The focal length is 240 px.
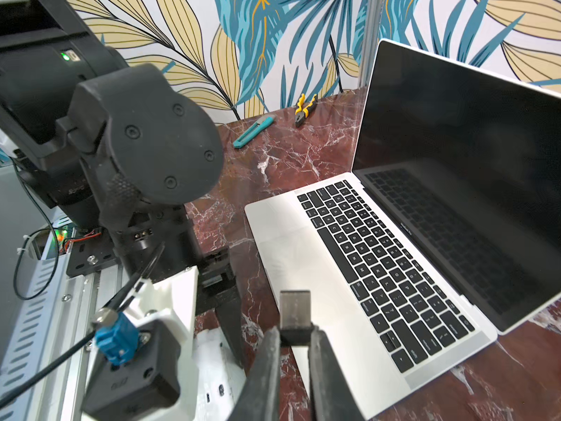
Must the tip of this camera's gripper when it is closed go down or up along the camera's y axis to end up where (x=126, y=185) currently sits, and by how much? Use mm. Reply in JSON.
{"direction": "up", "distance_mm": 62}

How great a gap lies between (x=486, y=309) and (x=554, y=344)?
74mm

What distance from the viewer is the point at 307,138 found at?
563mm

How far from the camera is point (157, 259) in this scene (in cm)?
17.8

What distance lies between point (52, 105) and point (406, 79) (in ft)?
1.099

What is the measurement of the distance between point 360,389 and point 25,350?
1.227ft

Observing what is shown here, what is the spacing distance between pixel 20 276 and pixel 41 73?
0.350 meters

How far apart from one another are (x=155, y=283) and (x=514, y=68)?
0.676m

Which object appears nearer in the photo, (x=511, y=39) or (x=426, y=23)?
(x=511, y=39)

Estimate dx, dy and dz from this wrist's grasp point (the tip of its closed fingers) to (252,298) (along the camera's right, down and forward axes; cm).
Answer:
(-4.1, 5.6, 21.3)

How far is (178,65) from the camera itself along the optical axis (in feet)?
1.931

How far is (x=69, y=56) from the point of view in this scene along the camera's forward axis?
16.0 cm

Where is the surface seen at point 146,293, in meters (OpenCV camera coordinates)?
(-0.087, 0.050, 0.159)

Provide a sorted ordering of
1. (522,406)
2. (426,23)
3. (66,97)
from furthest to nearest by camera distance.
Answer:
(426,23), (522,406), (66,97)

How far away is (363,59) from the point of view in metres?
0.754

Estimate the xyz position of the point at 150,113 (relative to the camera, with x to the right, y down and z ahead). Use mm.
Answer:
(-66, -47, 125)

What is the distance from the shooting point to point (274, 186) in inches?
17.91

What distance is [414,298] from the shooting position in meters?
0.277

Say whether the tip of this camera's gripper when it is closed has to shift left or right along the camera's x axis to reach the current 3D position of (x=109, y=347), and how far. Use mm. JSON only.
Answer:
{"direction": "left", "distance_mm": 83}

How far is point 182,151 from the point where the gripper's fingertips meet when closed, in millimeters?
106

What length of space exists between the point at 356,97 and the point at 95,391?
2.569ft

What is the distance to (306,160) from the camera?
50.4cm

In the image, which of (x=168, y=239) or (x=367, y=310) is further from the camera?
(x=367, y=310)

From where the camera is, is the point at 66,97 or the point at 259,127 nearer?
the point at 66,97

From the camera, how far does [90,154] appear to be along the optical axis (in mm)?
164

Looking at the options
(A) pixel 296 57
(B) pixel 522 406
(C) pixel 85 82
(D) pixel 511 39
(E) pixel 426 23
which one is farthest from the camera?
(A) pixel 296 57

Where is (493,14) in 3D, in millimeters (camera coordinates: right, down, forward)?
(420, -359, 433)
